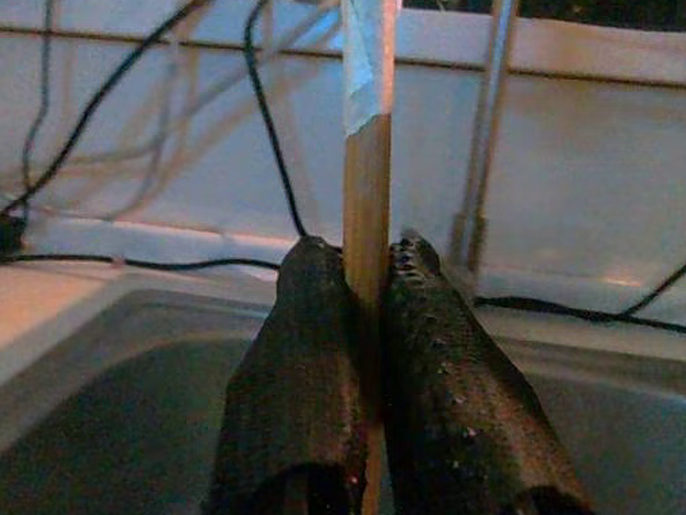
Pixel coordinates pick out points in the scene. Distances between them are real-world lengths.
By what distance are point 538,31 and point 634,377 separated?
255 mm

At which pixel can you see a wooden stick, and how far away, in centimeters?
[367, 176], 7.9 centimeters

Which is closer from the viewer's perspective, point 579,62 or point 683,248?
point 579,62

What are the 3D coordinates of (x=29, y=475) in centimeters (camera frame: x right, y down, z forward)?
(-16.1, 11.1, 27.5)

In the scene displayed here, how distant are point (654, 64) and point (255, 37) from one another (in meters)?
0.294

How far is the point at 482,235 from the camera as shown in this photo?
16.50 inches

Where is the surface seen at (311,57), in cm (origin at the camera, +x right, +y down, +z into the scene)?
(-2.6, -16.2, 43.6)

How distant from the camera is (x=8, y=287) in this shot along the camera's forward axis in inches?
16.74

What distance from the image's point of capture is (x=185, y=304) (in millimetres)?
428

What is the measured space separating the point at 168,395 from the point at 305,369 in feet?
1.154

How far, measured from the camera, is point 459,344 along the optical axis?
0.222 feet

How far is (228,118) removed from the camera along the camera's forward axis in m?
0.456

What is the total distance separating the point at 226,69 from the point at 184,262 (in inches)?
6.90

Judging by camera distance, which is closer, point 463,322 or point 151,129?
point 463,322

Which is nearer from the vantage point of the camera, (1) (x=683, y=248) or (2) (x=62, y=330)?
(2) (x=62, y=330)

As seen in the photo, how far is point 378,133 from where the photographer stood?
0.078 metres

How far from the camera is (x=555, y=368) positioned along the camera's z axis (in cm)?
40.0

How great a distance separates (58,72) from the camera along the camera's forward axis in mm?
449
